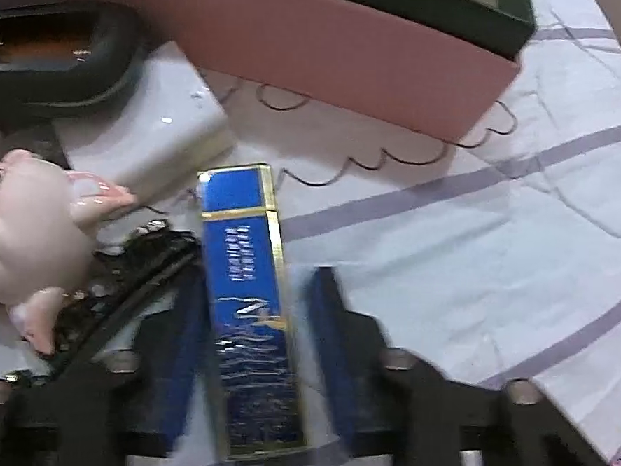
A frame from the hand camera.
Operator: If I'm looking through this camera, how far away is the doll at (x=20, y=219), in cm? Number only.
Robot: 8.9
